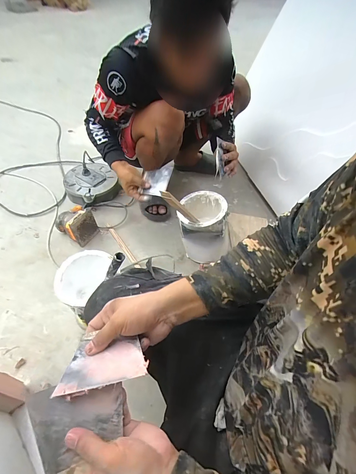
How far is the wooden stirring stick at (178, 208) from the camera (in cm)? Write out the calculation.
Opposite edges: (161, 191), (196, 223)
Real size ≈ 13.1 cm
Apparent size = √((196 - 161)² + (223 - 191)²) = 47 px
Focal length ≈ 260 px
Distance from the camera = focal length × real size / apparent size = 260 × 13.1 / 47 = 72.5 cm
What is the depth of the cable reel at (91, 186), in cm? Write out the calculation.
Opposite edges: (63, 184), (119, 184)
Real size ≈ 25.2 cm
Apparent size = 119 - 63 = 56 px
Distance from the camera = focal length × real size / apparent size = 260 × 25.2 / 56 = 117.0 cm
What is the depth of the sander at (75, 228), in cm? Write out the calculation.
Opposite edges: (60, 213), (93, 237)
Real size ≈ 15.7 cm
Apparent size = √((93 - 60)² + (237 - 213)²) = 41 px
Distance from the camera = focal length × real size / apparent size = 260 × 15.7 / 41 = 99.6 cm
